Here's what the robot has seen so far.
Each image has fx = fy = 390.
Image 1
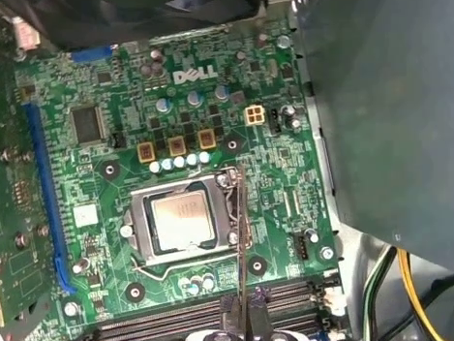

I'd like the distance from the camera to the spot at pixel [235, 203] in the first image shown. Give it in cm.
Approximately 23.1 cm.

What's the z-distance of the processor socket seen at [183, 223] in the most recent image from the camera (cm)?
About 22.6 cm.

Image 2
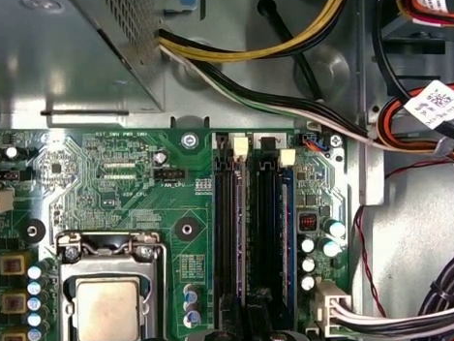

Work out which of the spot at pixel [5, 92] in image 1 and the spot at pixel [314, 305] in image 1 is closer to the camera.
Looks like the spot at pixel [5, 92] in image 1.

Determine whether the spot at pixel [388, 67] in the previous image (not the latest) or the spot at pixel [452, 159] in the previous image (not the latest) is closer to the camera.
The spot at pixel [452, 159] in the previous image (not the latest), it seems.

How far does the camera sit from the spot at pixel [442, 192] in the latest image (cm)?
The depth is 21.3 cm.

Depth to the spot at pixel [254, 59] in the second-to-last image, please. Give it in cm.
The camera is 23.5 cm from the spot at pixel [254, 59] in the second-to-last image.

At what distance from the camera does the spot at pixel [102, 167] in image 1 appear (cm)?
Roughly 22.9 cm.

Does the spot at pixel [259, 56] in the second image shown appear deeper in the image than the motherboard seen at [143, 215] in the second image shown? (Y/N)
N

